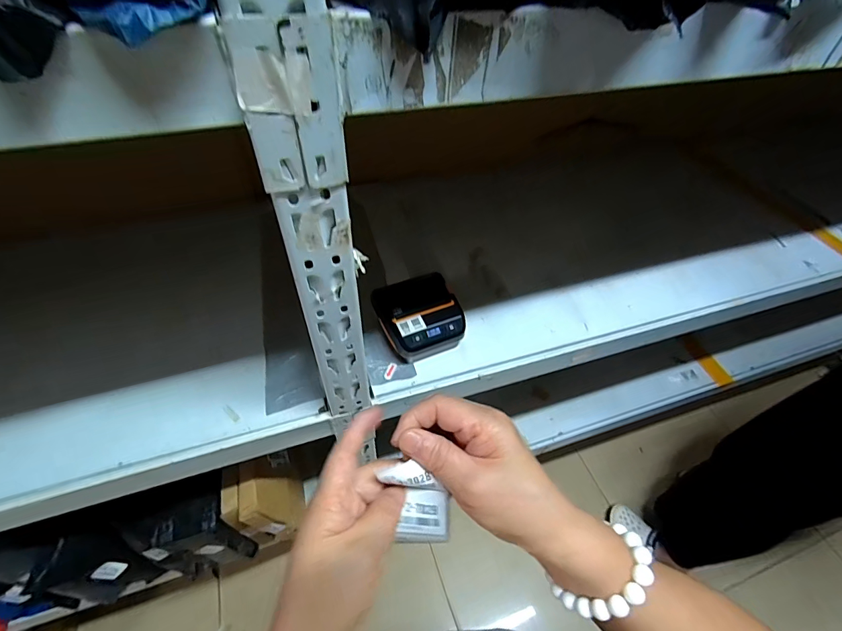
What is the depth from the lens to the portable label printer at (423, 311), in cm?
58.3
